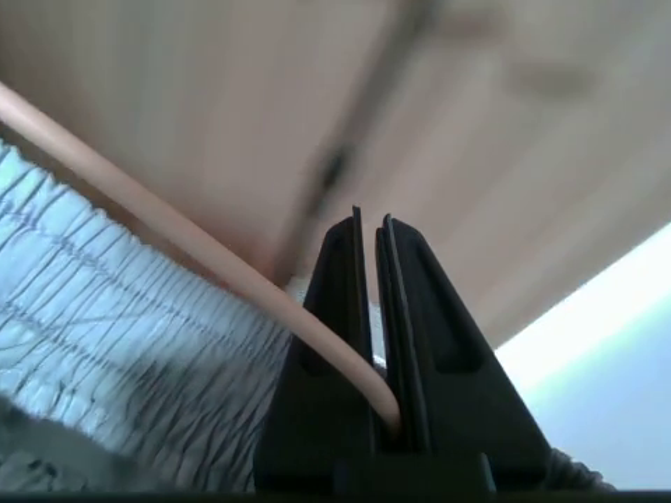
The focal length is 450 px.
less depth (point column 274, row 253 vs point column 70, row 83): point column 70, row 83
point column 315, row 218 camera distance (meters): 0.826
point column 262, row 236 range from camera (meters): 0.828
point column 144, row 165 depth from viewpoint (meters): 0.676
